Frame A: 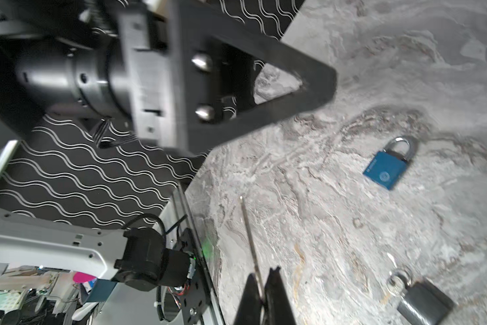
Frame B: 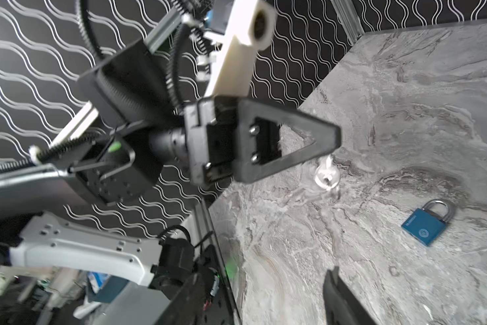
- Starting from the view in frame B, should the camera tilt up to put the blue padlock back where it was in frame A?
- No.
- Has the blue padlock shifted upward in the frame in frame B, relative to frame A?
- No.
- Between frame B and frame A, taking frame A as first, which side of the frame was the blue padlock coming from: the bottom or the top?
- The top.
